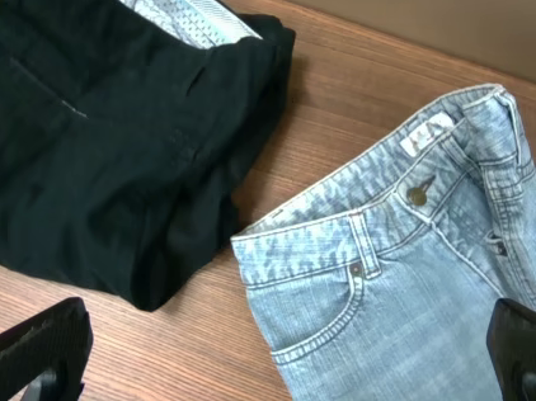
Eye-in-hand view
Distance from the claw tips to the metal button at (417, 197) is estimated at 267 mm.
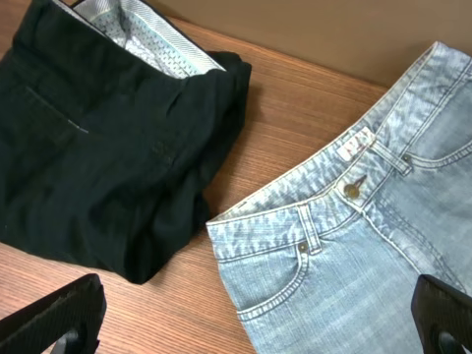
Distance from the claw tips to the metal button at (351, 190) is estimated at 274 mm.
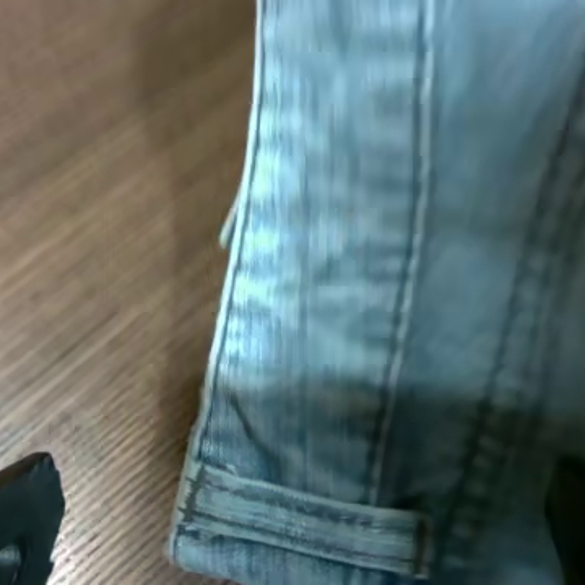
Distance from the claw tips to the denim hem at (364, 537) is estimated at 36 mm.
